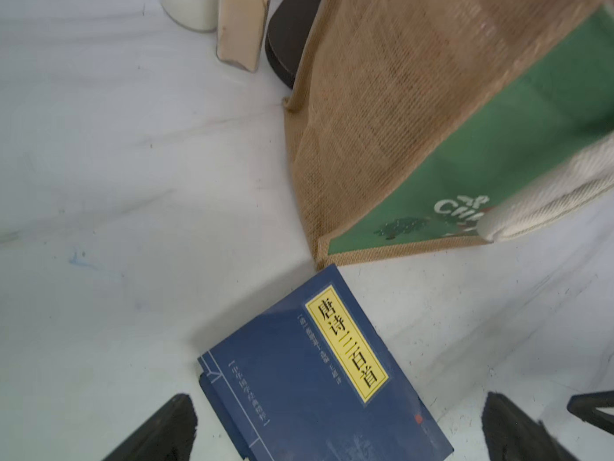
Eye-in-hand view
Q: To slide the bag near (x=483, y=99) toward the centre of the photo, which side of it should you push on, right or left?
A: right
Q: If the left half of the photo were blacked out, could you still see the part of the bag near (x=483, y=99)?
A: yes
